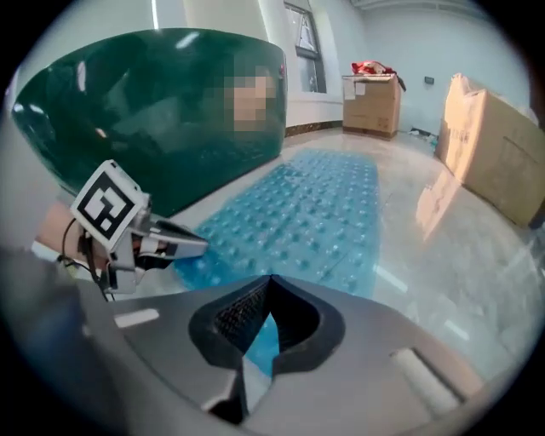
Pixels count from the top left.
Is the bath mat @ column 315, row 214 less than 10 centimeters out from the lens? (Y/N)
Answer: N.
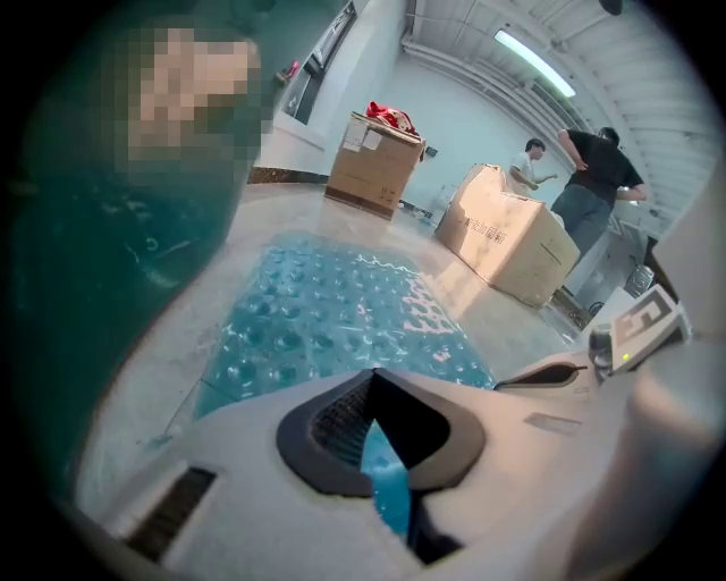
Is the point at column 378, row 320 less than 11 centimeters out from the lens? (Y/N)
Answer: N.
